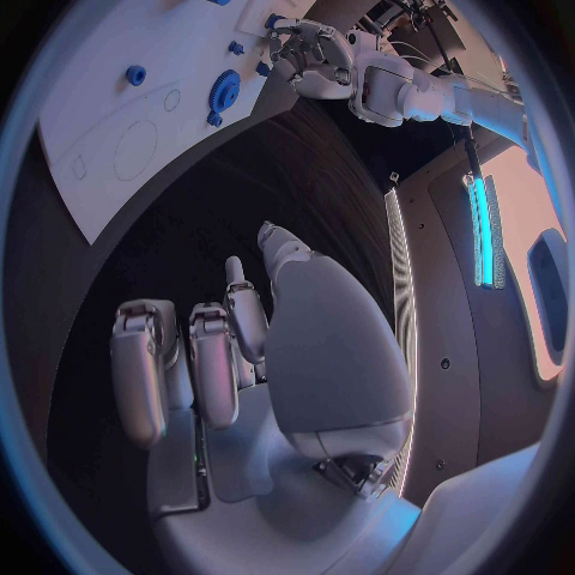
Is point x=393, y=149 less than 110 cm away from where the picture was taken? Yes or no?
no
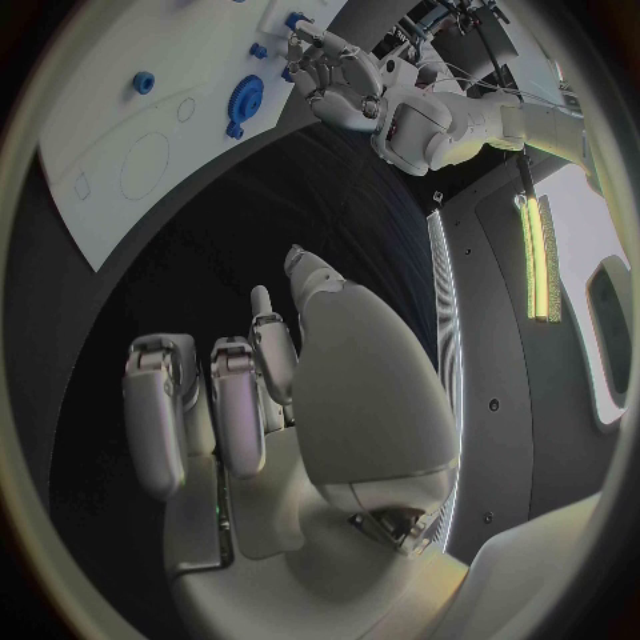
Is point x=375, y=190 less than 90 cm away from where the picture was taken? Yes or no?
no
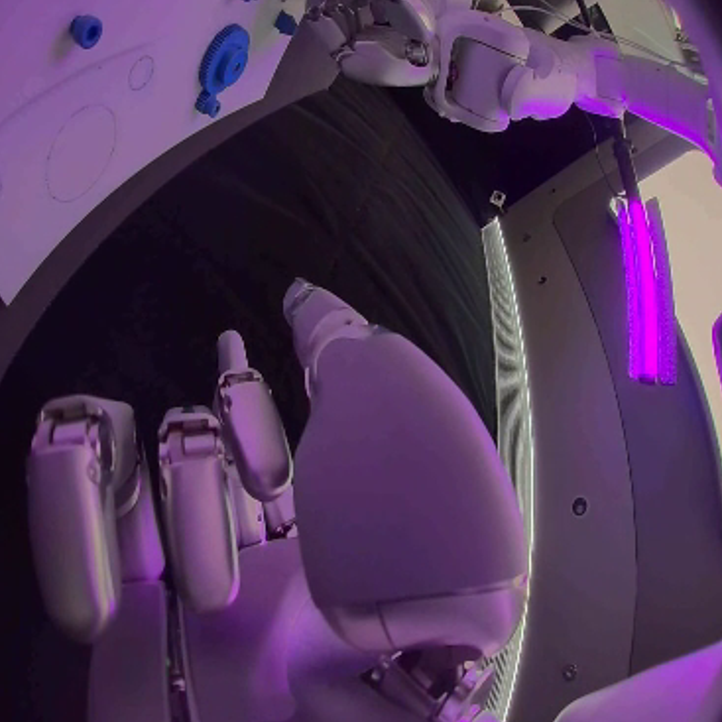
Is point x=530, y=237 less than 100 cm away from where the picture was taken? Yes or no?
no
